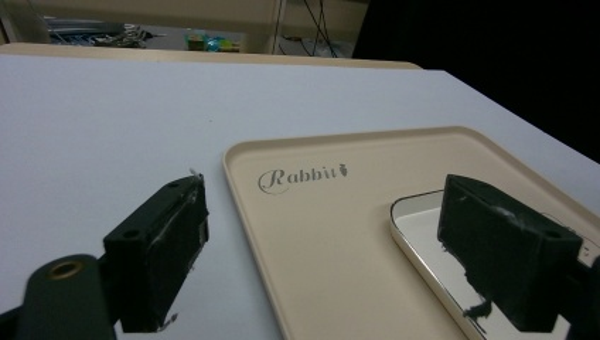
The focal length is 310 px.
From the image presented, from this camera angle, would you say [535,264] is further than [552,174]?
No

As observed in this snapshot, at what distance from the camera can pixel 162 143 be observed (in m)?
0.304

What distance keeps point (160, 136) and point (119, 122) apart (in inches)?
1.81

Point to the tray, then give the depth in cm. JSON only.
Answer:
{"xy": [333, 234], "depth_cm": 26.4}

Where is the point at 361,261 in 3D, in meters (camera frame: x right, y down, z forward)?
(0.050, 0.074, 0.249)

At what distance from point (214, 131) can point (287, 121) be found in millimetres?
97

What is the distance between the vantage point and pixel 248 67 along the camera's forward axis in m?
0.489

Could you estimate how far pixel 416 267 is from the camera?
0.252 meters

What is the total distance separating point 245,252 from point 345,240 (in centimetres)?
8.6

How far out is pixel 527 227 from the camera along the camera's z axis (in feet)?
0.227

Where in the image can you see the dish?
(432, 245)

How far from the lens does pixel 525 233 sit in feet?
0.226

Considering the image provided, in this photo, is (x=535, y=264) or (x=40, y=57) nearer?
(x=535, y=264)

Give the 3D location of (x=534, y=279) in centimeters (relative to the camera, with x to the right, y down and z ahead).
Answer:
(5.2, 2.4, 6.7)

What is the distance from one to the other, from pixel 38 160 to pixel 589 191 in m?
0.651

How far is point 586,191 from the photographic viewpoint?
1.405ft

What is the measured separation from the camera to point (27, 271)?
18.8 centimetres

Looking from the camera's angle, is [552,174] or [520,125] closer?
[552,174]

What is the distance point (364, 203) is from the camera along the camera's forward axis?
11.96 inches
